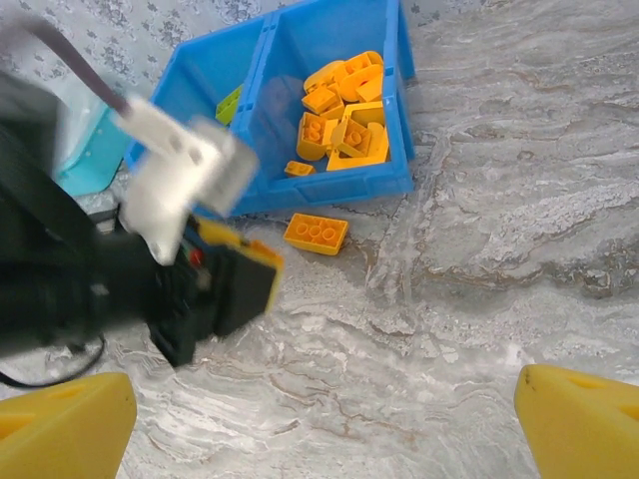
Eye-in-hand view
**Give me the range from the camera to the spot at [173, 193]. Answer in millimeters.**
Depth: 204 millimeters.

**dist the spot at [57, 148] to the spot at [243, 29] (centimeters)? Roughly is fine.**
Somewhere around 41 centimeters.

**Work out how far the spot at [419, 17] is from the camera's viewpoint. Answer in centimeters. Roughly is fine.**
I'd say 55 centimeters.

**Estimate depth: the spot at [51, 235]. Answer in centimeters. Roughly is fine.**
I'd estimate 17 centimeters.

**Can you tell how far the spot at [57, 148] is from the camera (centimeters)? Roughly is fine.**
It's 15 centimeters away.

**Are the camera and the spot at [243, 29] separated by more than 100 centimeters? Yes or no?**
No

